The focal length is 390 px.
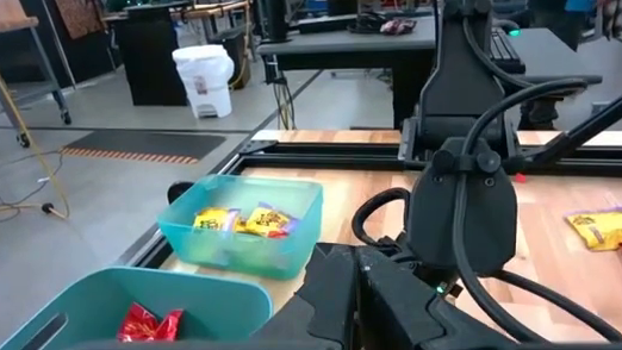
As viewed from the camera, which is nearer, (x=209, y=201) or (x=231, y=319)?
(x=231, y=319)

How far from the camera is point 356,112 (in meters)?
3.323

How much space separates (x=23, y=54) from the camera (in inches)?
148.79

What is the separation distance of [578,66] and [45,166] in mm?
3326

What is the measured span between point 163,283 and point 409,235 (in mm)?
251

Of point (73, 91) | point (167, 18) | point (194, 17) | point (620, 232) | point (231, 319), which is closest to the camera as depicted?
point (231, 319)

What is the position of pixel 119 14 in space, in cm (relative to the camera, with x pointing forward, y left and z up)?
(387.8, 187.5, 156.9)

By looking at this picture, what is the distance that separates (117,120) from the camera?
396.4 cm

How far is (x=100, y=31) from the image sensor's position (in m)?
5.447

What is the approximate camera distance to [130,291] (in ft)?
1.231

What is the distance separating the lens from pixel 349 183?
2.073 feet

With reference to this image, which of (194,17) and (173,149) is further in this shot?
(194,17)

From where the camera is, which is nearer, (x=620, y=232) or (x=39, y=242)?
(x=620, y=232)

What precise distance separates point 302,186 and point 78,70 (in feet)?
18.789

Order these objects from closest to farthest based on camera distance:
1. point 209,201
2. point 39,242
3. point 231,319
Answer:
1. point 231,319
2. point 209,201
3. point 39,242

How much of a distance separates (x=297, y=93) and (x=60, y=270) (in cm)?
269.6

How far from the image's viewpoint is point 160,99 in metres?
4.182

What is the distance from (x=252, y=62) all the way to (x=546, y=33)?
4.337m

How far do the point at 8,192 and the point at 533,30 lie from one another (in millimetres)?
3315

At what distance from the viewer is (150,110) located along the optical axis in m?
4.144

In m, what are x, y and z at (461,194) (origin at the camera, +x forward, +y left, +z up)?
(0.214, -0.085, -0.011)

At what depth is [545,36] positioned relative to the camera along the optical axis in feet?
3.769

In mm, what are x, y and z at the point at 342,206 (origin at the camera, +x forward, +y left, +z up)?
(577, -47, -48)
